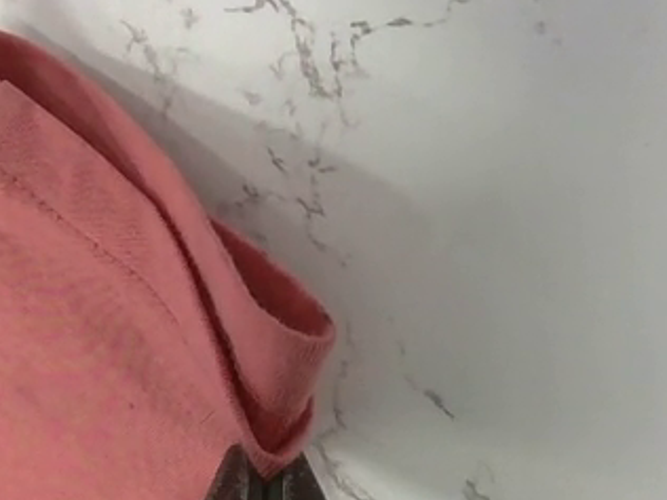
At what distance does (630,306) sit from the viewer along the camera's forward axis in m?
0.129

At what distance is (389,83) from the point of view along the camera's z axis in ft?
0.462

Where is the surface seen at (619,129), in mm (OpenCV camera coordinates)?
(42, -17, 127)

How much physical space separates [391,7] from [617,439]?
78mm

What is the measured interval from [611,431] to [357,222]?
5.5cm

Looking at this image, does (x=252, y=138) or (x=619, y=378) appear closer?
(x=619, y=378)

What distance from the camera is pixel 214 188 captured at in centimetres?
15.8

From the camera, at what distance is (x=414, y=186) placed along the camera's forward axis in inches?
5.57

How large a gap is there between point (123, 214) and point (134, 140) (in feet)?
0.051

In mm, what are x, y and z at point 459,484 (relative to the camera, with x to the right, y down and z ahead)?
(22, 42, 146)

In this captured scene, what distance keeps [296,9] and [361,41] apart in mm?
13

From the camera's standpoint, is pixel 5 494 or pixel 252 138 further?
pixel 5 494

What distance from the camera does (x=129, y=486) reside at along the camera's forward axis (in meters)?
0.180

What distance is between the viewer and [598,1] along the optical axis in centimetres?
12.6

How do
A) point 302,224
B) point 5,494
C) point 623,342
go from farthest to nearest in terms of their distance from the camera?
point 5,494 > point 302,224 > point 623,342

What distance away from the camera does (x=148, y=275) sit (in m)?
0.168

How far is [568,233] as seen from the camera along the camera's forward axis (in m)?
0.132

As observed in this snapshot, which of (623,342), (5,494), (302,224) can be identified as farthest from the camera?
(5,494)

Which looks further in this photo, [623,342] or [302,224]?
[302,224]

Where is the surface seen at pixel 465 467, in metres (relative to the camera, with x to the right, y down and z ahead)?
(0.023, 0.039, 0.145)

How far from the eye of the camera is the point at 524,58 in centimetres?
13.1

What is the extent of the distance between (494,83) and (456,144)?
0.011 m
